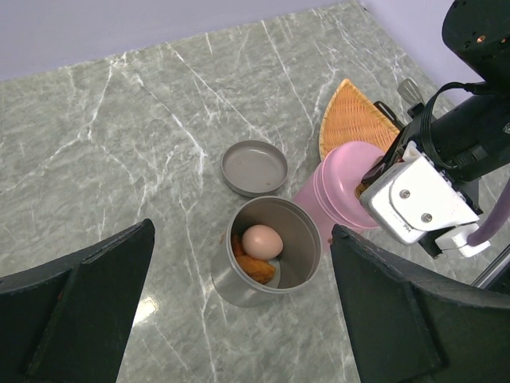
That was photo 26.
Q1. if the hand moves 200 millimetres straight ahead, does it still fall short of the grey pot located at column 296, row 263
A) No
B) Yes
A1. A) No

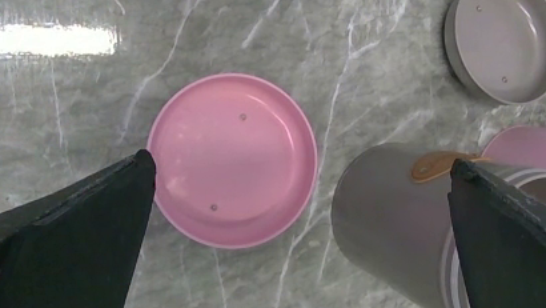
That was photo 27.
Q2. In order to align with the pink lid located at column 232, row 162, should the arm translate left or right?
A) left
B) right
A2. A) left

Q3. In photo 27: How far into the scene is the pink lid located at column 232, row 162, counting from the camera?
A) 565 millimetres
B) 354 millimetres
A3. B) 354 millimetres

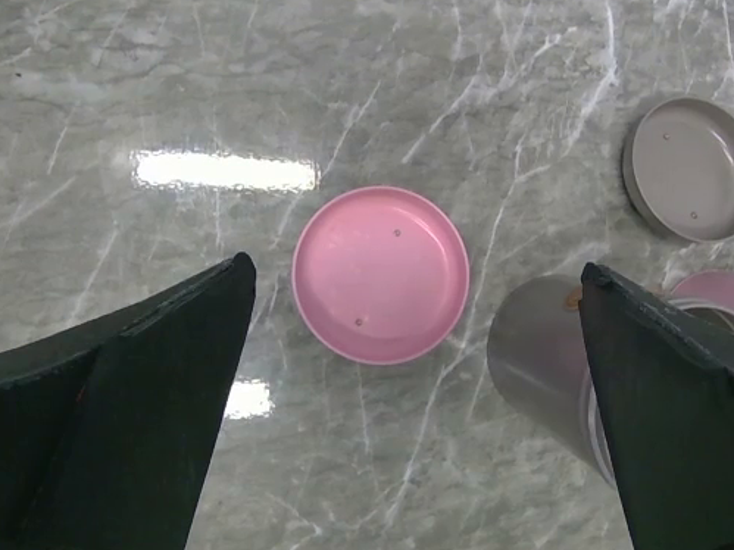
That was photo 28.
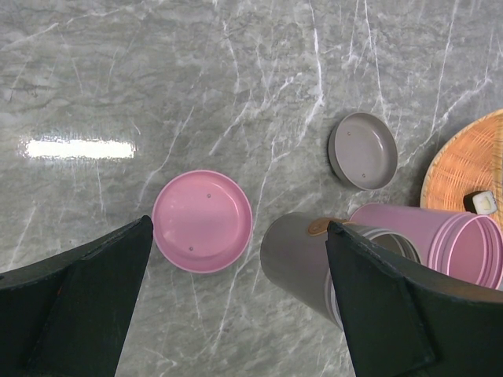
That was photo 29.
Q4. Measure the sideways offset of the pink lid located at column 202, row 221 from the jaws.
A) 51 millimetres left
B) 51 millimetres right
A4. A) 51 millimetres left

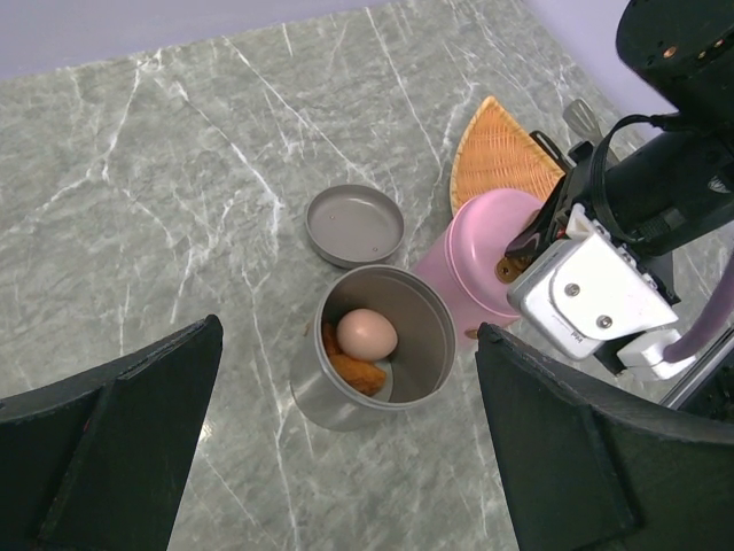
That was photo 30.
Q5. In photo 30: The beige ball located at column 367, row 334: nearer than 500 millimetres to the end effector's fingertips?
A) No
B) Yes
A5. B) Yes

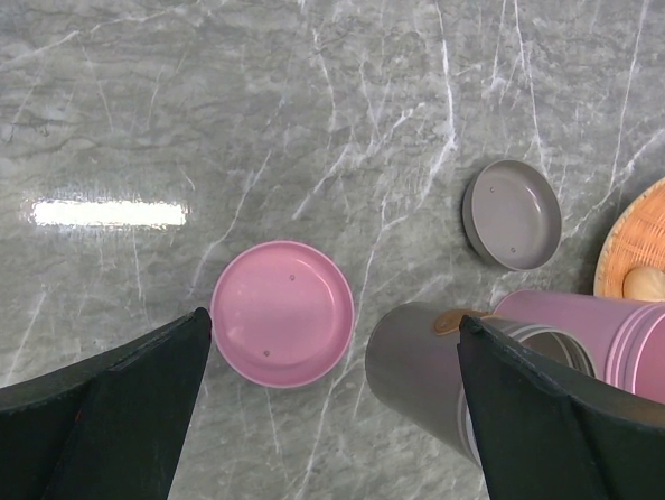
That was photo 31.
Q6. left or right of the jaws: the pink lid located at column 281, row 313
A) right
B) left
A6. B) left

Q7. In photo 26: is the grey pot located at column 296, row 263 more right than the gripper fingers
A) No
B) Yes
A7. B) Yes

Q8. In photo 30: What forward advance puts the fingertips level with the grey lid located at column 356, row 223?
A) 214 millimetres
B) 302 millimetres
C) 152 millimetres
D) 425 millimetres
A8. B) 302 millimetres

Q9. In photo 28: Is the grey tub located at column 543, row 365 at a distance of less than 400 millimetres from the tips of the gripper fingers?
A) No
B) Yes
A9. B) Yes

